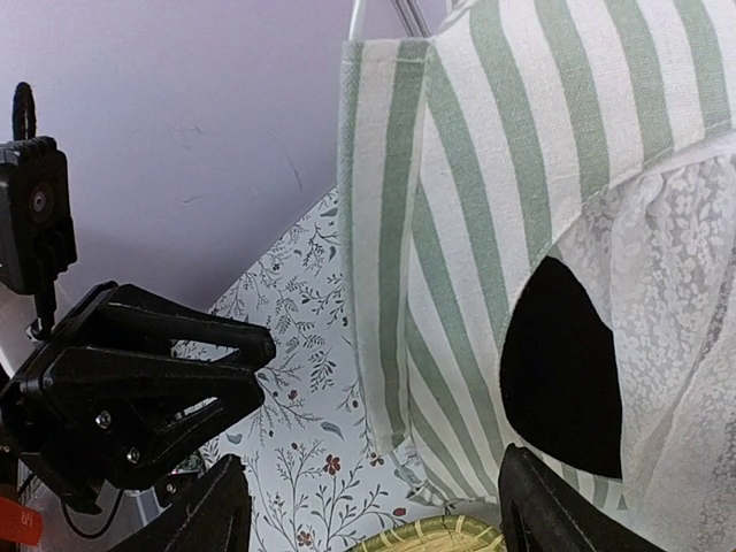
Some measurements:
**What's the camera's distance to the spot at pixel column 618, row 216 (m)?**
0.093

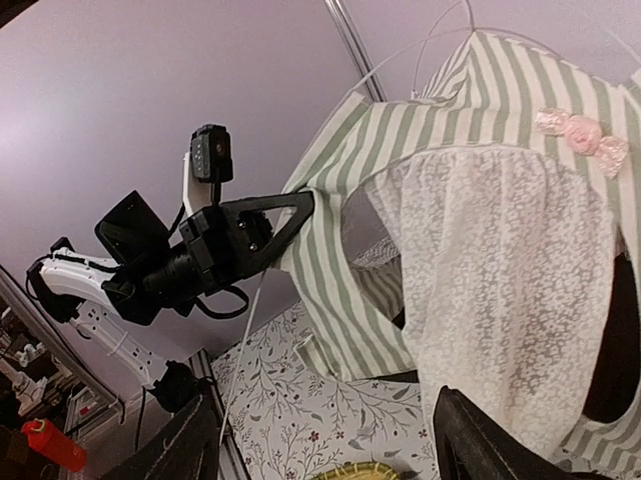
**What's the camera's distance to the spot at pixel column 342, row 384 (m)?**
0.563

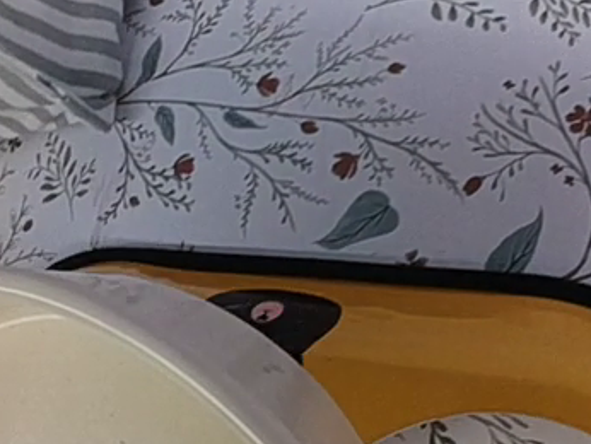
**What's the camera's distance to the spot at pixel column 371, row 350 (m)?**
0.173

